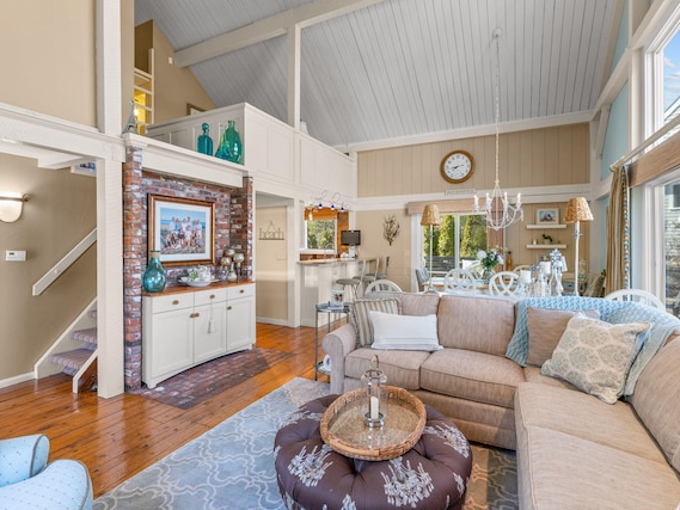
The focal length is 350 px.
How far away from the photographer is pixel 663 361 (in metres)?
1.77

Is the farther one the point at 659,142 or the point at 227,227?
the point at 227,227

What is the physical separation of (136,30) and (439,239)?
22.6 ft

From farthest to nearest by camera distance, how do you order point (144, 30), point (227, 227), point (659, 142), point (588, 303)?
1. point (144, 30)
2. point (227, 227)
3. point (659, 142)
4. point (588, 303)

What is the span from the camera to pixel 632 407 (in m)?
1.89

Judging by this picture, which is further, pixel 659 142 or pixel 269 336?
pixel 269 336

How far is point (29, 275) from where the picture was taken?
3.63 m

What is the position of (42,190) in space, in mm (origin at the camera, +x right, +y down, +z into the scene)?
(-3085, -670, 3710)

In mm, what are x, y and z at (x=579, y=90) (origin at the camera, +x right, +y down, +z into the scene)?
(3848, -2652, 5517)

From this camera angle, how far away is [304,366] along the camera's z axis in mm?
3977

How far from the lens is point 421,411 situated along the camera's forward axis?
1864 millimetres

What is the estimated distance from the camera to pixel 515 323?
2812 mm

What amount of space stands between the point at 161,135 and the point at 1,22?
225cm

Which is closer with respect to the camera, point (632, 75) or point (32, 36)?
point (32, 36)

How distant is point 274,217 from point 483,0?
4378mm

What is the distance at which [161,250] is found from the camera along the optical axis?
13.0 feet

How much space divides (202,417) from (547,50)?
6.54 metres

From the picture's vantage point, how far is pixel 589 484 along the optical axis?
126cm

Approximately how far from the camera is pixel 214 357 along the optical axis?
4095 mm

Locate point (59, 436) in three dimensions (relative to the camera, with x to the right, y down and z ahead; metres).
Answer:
(-2.00, 1.30, 2.54)

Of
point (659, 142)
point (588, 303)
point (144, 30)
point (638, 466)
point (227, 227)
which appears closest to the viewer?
point (638, 466)

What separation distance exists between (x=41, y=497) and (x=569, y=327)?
2.83 metres

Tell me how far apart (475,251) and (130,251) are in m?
5.75
